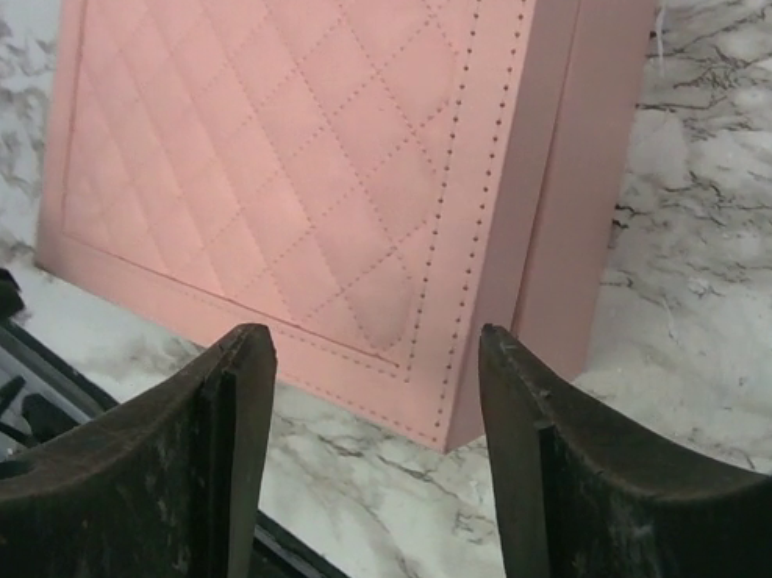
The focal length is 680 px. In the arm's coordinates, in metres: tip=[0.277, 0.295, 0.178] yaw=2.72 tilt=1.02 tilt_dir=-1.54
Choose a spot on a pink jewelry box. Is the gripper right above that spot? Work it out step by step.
Pink jewelry box: at (353, 41)
Where the gripper would land: (552, 307)
Error right in the picture ≈ -0.038 m
Error up in the picture ≈ 0.083 m
Picture right, in the arm's axes = (cos(yaw), sin(yaw)) = (cos(2.72), sin(2.72)) = (-0.912, 0.409)
Picture up, in the arm's axes = (-sin(yaw), cos(yaw)) = (-0.409, -0.912)
Move = error right · picture right + error up · picture up = -0.038 · (-0.912, 0.409) + 0.083 · (-0.409, -0.912) = (0.001, -0.091) m
Goal = tip + move = (0.277, 0.295) + (0.001, -0.091) = (0.278, 0.204) m
Length of the move = √(0.001² + (-0.091)²) = 0.091 m
Lined up (within 0.02 m)? 0.091 ≥ 0.02, so no
